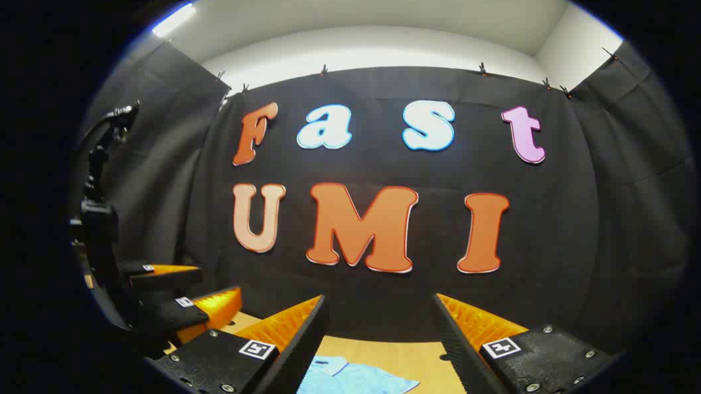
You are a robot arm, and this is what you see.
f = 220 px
Is point column 255, row 146 more remote from the camera than the wooden table seen at column 417, row 357?
Yes.
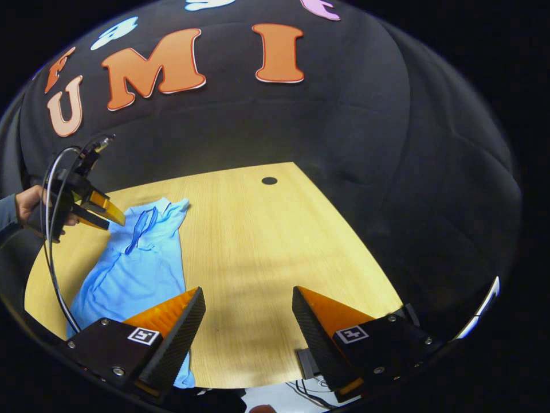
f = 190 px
Is point column 343, row 172 more remote from the camera than the shirt seen at column 136, row 269?
Yes.
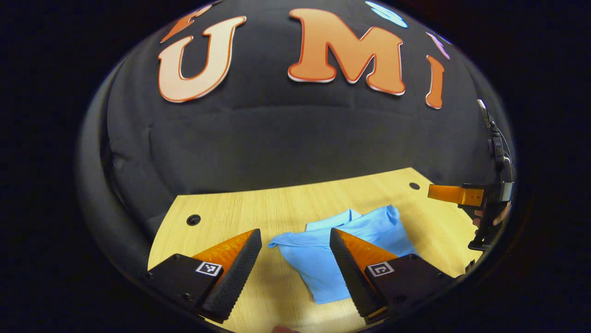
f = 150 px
Is the black cloth wall seen at column 295, row 134 more remote from the camera than the light blue shirt seen at column 323, row 252?
Yes.
